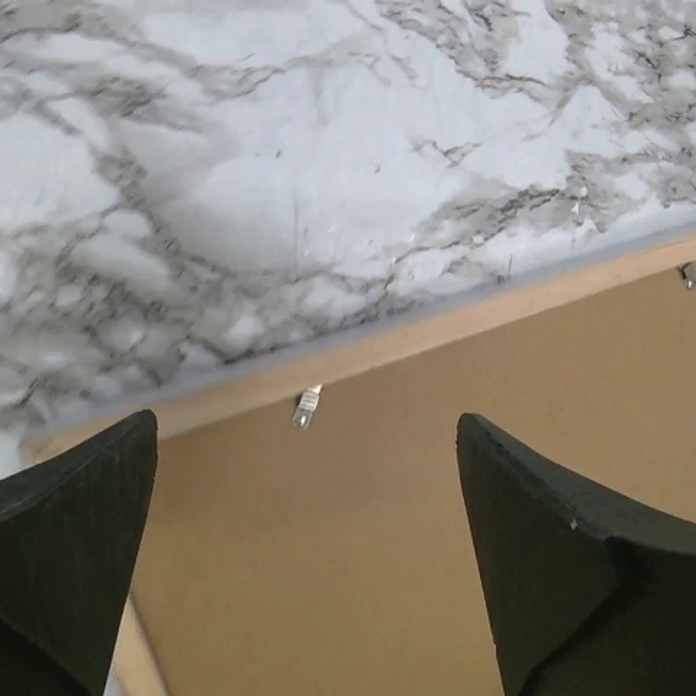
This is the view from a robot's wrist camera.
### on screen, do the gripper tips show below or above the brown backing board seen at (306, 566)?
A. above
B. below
A

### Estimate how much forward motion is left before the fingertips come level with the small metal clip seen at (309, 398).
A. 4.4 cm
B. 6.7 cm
B

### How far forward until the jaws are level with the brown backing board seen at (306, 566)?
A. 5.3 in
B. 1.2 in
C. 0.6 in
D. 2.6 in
C

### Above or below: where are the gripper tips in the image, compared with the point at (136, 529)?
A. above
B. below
A

